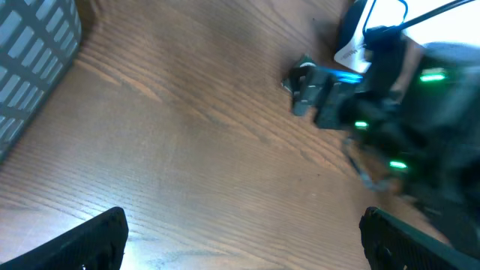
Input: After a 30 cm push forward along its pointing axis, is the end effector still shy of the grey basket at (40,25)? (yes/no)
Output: No
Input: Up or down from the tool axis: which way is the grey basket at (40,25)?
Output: Up
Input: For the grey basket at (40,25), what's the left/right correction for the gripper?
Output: 16.7 cm to the left
